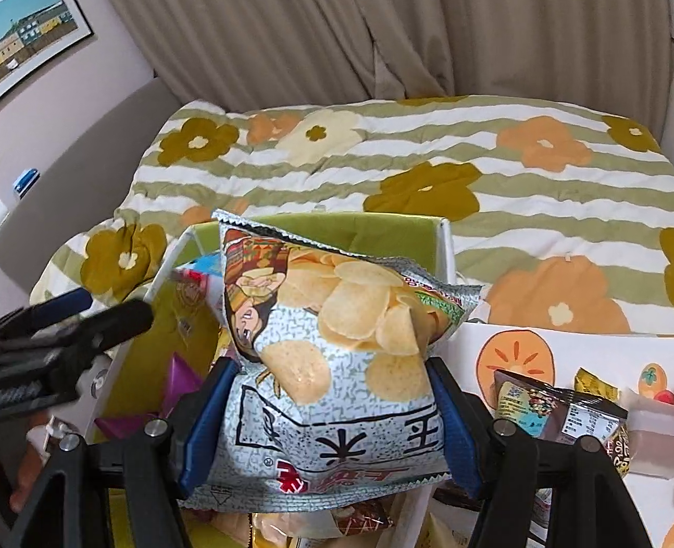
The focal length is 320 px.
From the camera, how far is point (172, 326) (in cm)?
26.3

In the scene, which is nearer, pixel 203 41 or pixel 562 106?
pixel 562 106

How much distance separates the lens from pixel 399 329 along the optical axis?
0.276 feet

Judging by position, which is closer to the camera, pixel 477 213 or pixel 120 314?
pixel 120 314

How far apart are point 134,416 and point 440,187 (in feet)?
2.243

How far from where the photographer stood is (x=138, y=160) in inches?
40.26

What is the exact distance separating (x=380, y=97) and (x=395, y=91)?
5.9cm

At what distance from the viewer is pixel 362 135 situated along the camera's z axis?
2.898 feet

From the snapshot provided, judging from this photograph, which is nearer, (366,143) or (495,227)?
(495,227)

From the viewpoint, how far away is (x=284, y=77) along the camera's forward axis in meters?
1.082

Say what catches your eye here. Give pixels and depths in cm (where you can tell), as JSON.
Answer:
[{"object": "box", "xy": [378, 234], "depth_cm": 25.3}, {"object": "small clear tub", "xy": [654, 437]}, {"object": "dark snack pack", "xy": [556, 411], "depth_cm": 16.5}, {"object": "silver potato-chip bag", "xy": [337, 321], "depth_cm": 8.5}]

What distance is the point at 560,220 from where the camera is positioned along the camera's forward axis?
534mm

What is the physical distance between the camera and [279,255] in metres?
0.104

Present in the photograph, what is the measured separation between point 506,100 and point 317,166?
0.636m

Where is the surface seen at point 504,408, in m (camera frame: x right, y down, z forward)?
(0.117, 0.092, 0.187)

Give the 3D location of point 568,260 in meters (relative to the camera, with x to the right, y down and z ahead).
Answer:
(0.432, -0.027, 0.484)

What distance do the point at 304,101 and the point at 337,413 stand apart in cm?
132.6

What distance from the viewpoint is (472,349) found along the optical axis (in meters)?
0.275
